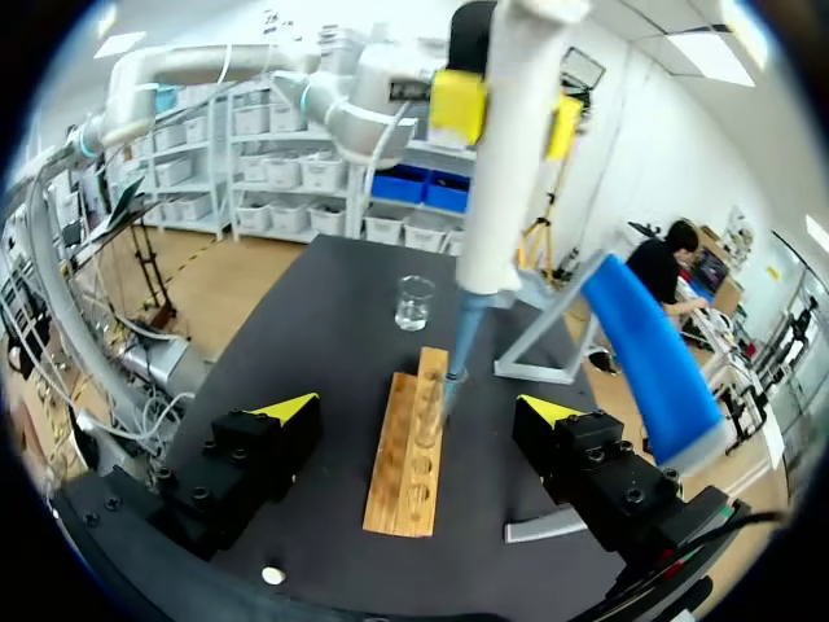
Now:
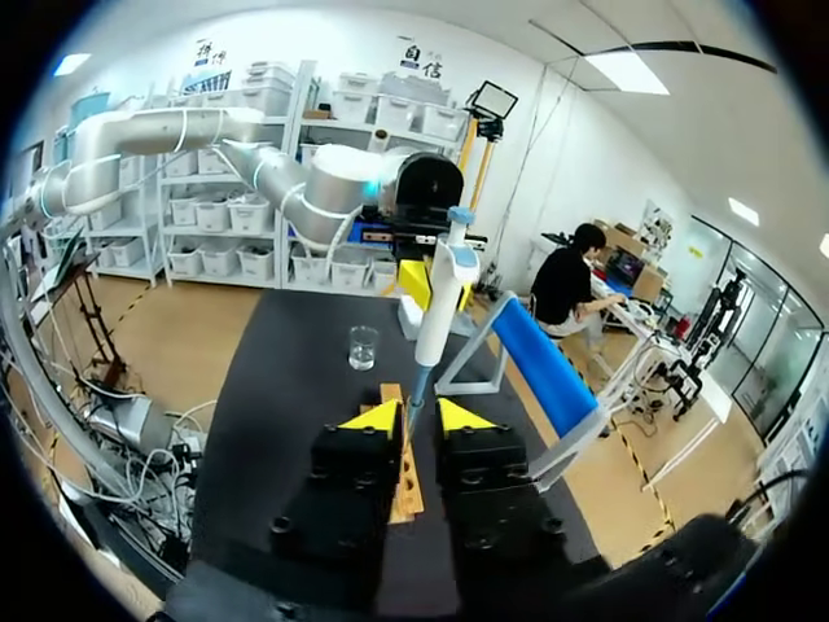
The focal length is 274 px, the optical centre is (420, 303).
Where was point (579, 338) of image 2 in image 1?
hidden
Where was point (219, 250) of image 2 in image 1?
[289, 207]
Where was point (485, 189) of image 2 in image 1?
[572, 167]
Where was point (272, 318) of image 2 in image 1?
[318, 263]
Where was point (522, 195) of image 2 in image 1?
[610, 178]
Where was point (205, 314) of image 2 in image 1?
[268, 267]
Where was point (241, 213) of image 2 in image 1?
[313, 169]
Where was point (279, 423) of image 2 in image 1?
[290, 377]
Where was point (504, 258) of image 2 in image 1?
[588, 245]
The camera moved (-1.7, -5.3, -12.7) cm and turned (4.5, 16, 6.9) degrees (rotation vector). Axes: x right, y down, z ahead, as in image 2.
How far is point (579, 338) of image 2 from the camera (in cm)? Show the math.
In image 1: hidden, so can't triangulate
Depth: about 251.7 cm
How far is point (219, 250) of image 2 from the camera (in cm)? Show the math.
In image 1: (289, 207)
Lens distortion: too large to triangulate
Depth: about 173.2 cm
